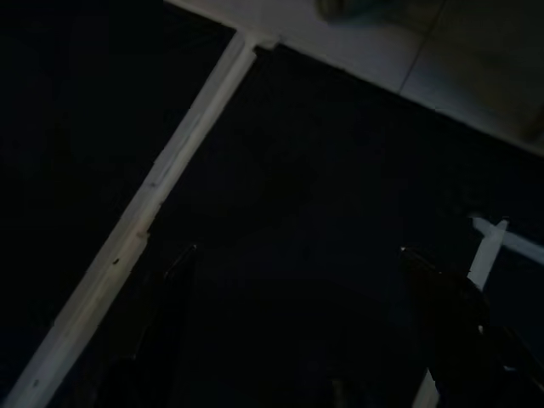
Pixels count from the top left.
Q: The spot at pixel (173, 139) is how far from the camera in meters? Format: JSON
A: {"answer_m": 0.442}
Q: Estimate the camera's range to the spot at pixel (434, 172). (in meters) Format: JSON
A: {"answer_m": 0.444}
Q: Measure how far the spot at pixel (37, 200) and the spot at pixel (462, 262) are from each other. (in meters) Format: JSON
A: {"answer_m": 0.516}
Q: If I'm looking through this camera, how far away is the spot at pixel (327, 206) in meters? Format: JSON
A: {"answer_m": 0.424}
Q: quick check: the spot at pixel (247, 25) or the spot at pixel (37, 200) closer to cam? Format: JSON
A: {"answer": "spot at pixel (37, 200)"}
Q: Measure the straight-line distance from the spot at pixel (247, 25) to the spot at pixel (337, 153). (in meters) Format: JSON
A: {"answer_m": 0.233}
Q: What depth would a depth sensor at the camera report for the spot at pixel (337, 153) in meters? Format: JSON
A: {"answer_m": 0.444}
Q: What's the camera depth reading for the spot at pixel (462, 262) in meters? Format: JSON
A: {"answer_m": 0.414}
